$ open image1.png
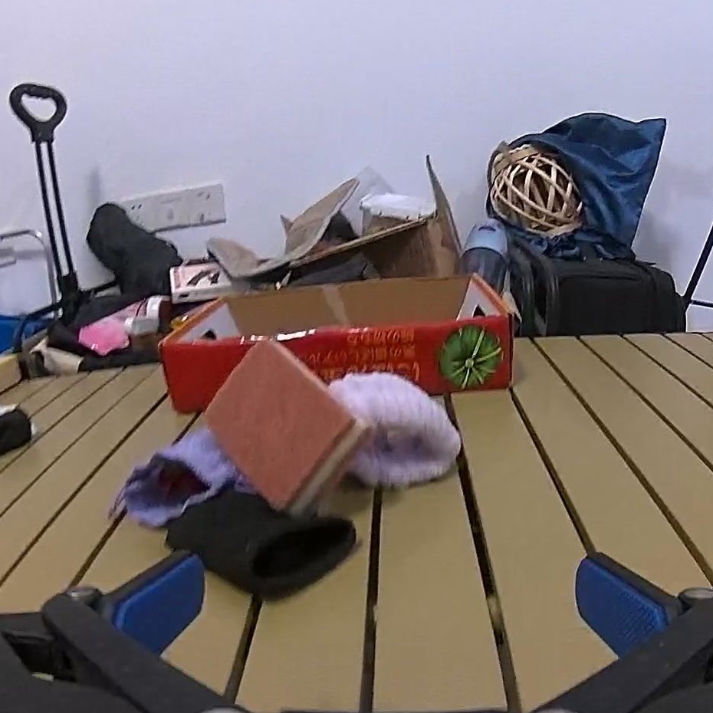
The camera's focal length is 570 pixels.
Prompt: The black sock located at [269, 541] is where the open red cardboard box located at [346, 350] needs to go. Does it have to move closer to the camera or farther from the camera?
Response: Closer.

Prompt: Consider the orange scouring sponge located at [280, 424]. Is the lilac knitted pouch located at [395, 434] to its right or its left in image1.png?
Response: Right.

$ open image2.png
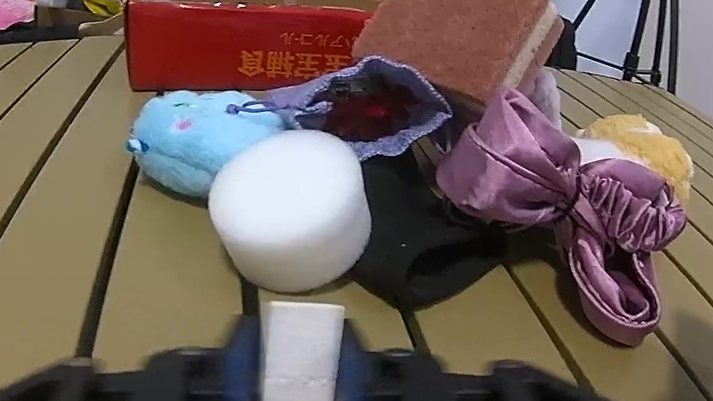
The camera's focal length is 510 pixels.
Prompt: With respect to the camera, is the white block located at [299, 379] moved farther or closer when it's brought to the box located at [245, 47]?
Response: Farther.

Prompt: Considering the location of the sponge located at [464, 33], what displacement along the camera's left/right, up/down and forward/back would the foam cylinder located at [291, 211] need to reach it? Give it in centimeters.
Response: 8.5cm right / 8.7cm up / 5.5cm forward.

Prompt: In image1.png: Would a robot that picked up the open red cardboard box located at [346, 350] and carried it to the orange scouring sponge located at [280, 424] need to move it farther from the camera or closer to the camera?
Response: Closer.

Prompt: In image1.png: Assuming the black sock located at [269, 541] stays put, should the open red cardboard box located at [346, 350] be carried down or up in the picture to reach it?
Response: Down.

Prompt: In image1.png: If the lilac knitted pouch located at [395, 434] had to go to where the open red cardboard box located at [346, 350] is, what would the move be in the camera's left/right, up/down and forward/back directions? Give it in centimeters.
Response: 4.4cm left / 7.3cm up / 14.9cm forward.

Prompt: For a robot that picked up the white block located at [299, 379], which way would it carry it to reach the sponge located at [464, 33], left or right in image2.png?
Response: Right.

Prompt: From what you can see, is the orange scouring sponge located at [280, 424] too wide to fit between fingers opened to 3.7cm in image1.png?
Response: Yes.

